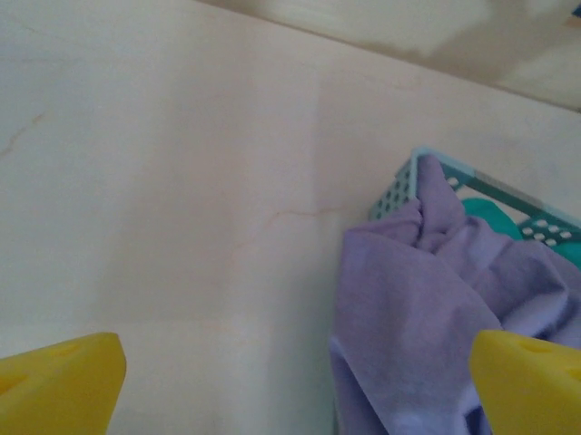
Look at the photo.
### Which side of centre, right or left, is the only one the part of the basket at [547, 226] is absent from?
Left.

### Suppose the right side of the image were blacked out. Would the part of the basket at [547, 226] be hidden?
Yes.

